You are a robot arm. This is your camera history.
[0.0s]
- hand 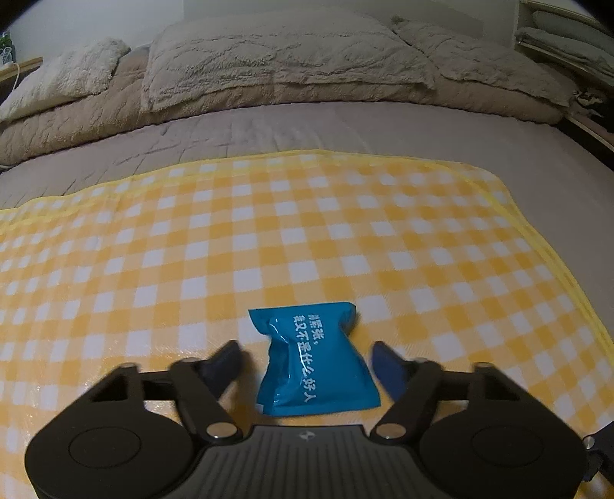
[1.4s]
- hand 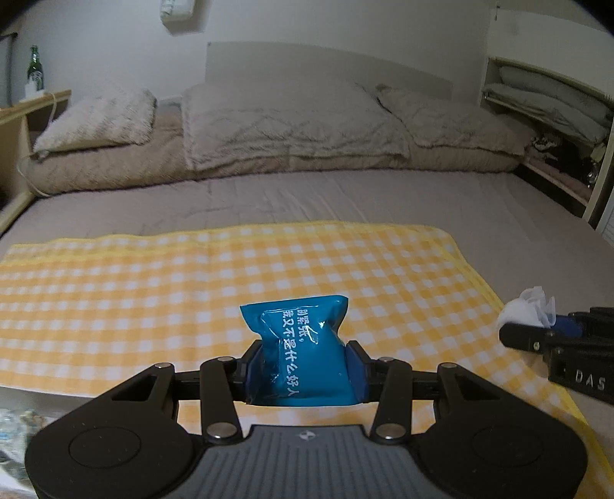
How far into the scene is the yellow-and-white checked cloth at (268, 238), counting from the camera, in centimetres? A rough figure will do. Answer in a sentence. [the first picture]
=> The camera is 22cm from the yellow-and-white checked cloth at (268, 238).
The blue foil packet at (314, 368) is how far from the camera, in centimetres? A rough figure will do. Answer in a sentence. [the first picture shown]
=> Its depth is about 13cm.
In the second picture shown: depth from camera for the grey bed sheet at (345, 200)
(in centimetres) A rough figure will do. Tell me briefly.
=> Approximately 65cm.
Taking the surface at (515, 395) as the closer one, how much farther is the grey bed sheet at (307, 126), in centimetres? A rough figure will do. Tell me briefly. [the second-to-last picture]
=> Roughly 35cm farther from the camera.
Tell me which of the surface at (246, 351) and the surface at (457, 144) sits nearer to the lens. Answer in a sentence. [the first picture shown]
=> The surface at (246, 351) is closer to the camera.
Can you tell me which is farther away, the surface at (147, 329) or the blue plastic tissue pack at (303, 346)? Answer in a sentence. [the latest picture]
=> The more distant is the surface at (147, 329).
